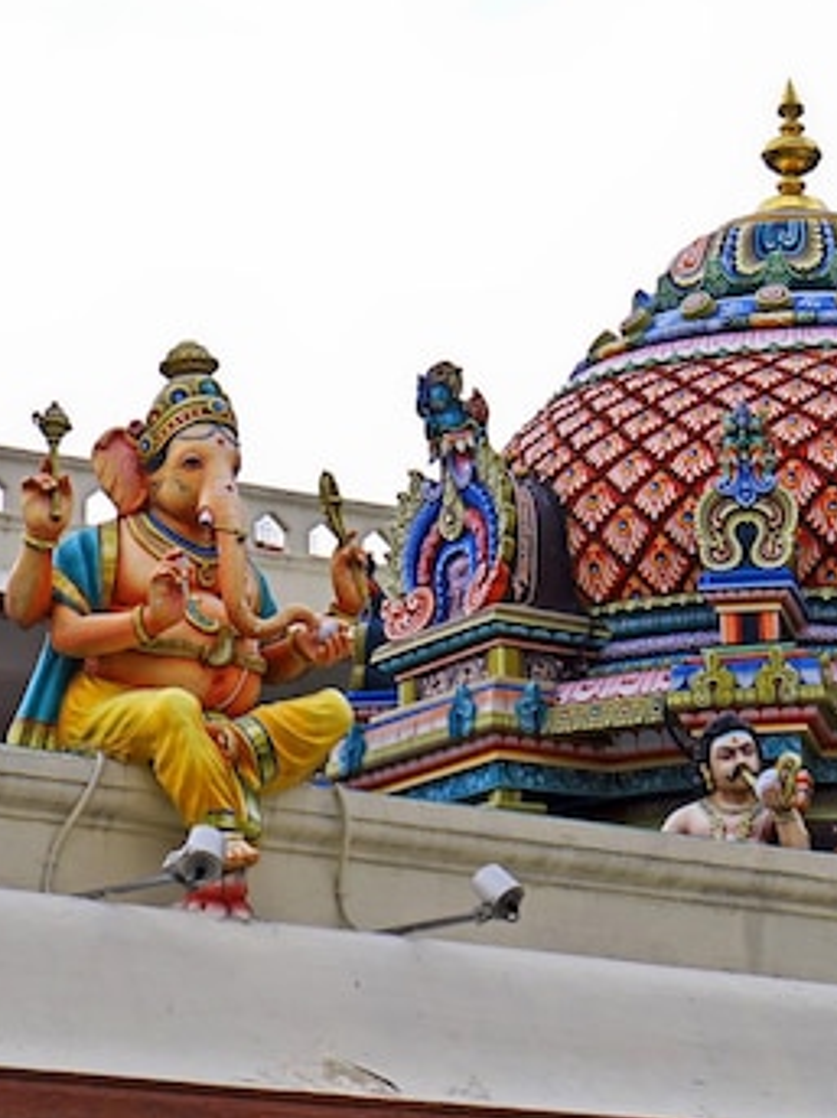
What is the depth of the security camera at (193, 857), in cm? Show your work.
Opposite edges: (196, 825), (195, 888)
Physical size ≈ 17.3 cm
Size in the image = √((196 - 195)² + (888 - 825)²) = 63 px
Focal length ≈ 3820 px
Distance from the camera = focal length × physical size / size in the image = 3820 × 17.3 / 63 = 1049.0 cm
